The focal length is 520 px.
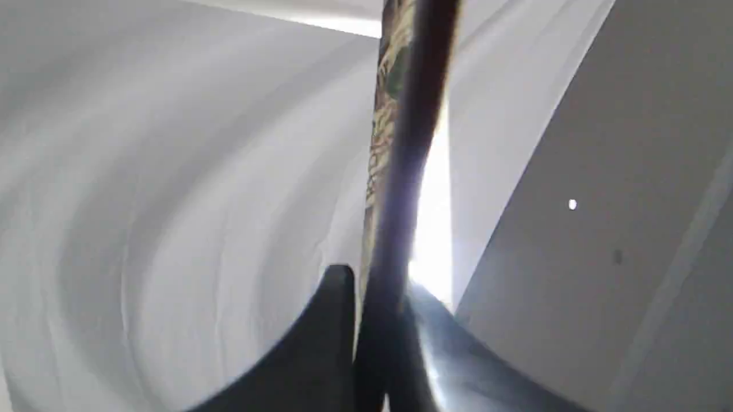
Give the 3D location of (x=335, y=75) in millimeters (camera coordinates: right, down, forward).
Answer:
(-79, -328, 1286)

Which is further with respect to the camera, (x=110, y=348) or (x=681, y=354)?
(x=681, y=354)

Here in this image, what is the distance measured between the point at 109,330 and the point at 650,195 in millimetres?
1843

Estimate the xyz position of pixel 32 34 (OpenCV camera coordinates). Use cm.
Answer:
(-71.7, -36.9, 109.2)

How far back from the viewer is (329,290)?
102 mm

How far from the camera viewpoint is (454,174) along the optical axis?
55.93 inches

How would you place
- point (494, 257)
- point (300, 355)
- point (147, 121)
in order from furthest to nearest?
1. point (494, 257)
2. point (147, 121)
3. point (300, 355)

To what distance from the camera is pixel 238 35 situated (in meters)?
1.185

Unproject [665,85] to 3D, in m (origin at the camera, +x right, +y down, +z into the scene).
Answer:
(0.997, -0.403, 1.731)

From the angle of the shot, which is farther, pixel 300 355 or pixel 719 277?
pixel 719 277

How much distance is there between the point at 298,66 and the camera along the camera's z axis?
4.126 ft

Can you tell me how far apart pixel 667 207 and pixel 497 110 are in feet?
3.302

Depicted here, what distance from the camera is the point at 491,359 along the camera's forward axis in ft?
0.250

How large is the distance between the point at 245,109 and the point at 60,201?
1.671 feet

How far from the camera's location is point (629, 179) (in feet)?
6.118

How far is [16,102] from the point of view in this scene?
1156mm

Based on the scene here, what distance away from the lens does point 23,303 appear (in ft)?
4.521

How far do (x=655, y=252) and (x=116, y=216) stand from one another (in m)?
1.894

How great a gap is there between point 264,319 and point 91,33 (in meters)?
0.884

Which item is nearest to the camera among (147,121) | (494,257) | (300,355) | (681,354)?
(300,355)

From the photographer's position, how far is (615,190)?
6.145ft

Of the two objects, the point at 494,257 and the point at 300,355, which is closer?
the point at 300,355

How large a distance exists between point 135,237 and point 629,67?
157.0cm
